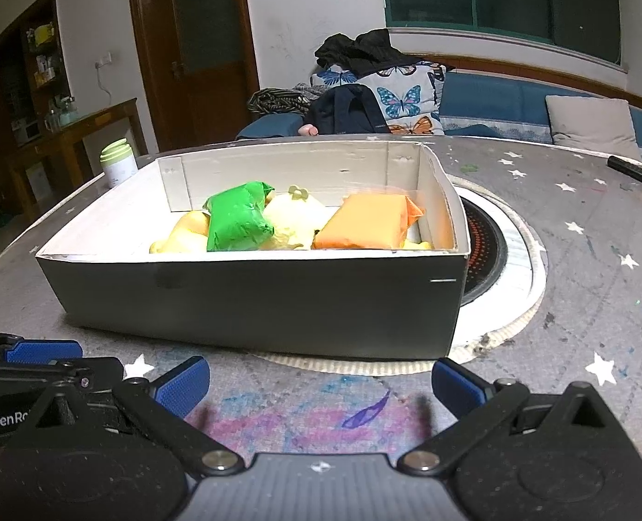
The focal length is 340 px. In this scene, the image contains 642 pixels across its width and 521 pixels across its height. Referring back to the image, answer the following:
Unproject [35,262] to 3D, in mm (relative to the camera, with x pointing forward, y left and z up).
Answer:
(340, 380, 4)

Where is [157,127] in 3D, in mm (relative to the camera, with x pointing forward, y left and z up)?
(2160, 1180, 979)

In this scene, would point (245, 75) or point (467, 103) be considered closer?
point (467, 103)

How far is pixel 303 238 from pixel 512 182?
30.8 centimetres

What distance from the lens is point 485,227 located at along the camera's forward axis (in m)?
0.295

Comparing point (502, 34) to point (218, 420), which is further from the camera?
point (502, 34)

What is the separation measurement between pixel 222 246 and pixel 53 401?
148 mm

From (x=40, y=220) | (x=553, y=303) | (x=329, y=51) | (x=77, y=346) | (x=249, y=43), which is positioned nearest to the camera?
(x=77, y=346)

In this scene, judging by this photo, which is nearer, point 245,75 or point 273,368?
point 273,368

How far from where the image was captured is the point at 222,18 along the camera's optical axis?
1821 mm

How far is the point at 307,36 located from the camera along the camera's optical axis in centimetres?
168.6

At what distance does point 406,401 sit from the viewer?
0.160 meters

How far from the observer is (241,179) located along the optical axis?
33.7cm

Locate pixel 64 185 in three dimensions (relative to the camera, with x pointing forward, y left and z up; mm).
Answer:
(2719, 2606, 801)

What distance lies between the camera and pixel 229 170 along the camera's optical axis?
33.3 centimetres

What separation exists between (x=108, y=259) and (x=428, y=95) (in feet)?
5.363

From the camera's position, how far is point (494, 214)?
313 millimetres

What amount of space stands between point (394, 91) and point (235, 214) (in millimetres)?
1512

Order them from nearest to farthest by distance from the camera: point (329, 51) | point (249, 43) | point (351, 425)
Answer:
point (351, 425) < point (329, 51) < point (249, 43)

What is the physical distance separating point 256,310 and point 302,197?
0.092m

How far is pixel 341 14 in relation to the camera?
1.579 m

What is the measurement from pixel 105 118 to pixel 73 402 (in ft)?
7.876

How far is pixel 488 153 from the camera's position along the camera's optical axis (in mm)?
469
